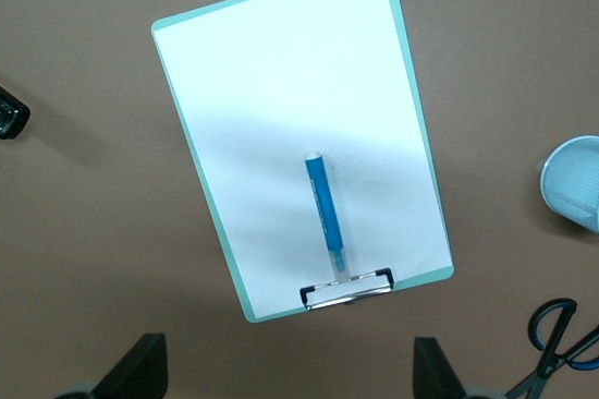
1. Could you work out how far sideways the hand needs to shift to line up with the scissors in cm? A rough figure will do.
Right 26 cm.
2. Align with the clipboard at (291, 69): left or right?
Left.
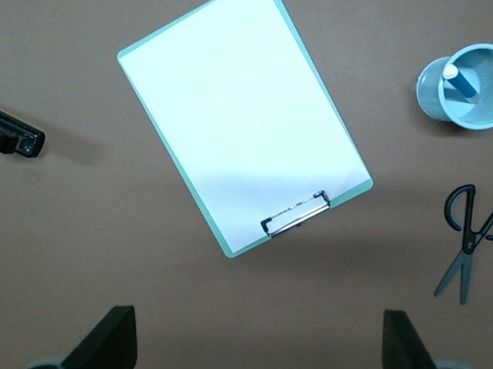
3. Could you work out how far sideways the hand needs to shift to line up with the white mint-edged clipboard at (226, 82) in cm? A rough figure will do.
Left 7 cm.
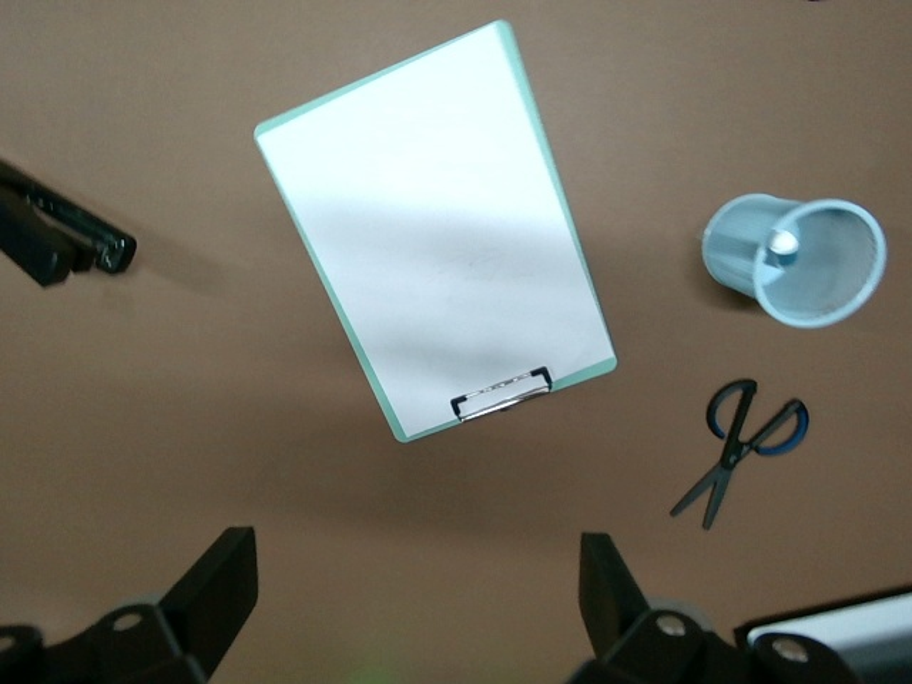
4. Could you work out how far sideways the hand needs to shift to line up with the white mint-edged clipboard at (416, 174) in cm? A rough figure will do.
Left 2 cm.
